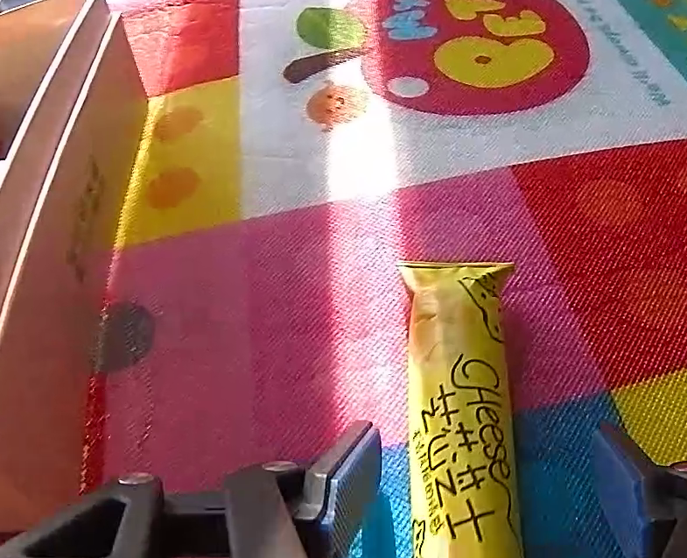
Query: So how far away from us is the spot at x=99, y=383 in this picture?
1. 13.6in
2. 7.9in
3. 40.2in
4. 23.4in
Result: 2.
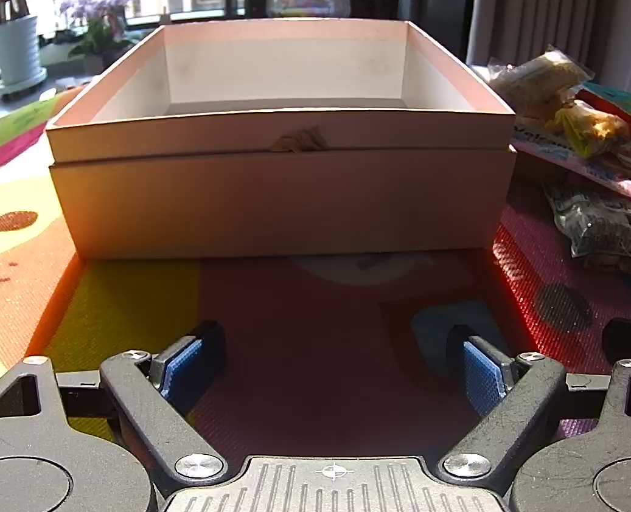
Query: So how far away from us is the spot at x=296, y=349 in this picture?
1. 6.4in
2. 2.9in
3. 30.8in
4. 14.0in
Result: 1.
